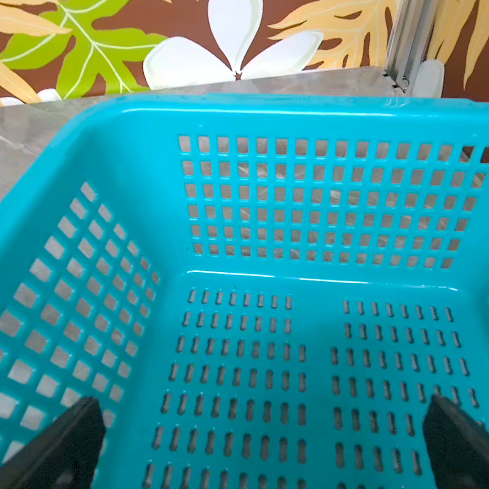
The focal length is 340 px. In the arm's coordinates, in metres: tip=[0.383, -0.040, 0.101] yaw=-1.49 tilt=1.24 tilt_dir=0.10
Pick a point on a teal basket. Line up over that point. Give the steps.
Teal basket: pixel (303, 107)
Where the gripper would land: (268, 480)
Error right in the picture ≈ 0.020 m
Error up in the picture ≈ 0.124 m
Picture right, in the arm's axes = (cos(yaw), sin(yaw)) = (cos(-1.49), sin(-1.49)) = (0.081, -0.997)
Picture up, in the arm's axes = (-sin(yaw), cos(yaw)) = (0.997, 0.081)
Move = error right * picture right + error up * picture up = 0.020 * (0.081, -0.997) + 0.124 * (0.997, 0.081) = (0.125, -0.010) m
Goal = tip + move = (0.383, -0.040) + (0.125, -0.010) = (0.508, -0.050) m
Length of the move = sqrt(0.125^2 + (-0.010)^2) = 0.125 m
Lined up before moving (within 0.02 m)? 0.125 >= 0.02, so no
